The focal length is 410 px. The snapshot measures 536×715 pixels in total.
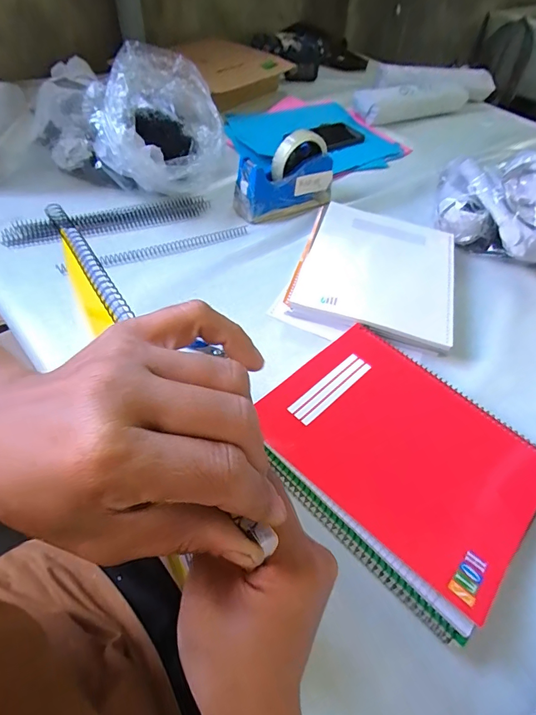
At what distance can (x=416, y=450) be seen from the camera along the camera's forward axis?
395 millimetres

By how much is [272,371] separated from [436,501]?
212 millimetres

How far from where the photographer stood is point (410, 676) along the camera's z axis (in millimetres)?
293

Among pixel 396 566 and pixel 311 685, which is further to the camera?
pixel 396 566

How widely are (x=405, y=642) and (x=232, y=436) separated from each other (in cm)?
28.1

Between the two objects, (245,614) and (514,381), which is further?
(514,381)

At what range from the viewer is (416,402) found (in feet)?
1.41

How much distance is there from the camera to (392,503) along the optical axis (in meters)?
0.36

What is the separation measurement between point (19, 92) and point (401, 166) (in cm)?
73.0

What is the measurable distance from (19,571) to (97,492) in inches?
15.94

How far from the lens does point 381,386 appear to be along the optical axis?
1.433 ft

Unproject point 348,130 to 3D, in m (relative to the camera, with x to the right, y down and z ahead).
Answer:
(0.185, -0.523, 0.940)

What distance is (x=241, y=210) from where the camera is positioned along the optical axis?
25.20 inches

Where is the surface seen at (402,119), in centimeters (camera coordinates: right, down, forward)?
(30.2, -53.3, 91.3)

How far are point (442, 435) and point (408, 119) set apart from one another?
809mm

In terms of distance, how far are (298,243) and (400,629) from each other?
1.577 feet

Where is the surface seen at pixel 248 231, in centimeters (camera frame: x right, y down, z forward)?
(-3.0, -19.6, 63.1)

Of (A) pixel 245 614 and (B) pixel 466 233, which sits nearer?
(A) pixel 245 614

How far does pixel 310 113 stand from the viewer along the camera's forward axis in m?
0.91

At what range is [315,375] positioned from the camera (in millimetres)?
439

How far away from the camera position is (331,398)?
0.42 metres

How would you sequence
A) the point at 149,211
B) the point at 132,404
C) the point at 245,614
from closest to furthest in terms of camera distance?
the point at 132,404 < the point at 245,614 < the point at 149,211

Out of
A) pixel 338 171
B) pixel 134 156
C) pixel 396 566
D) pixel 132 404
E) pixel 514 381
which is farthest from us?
pixel 338 171
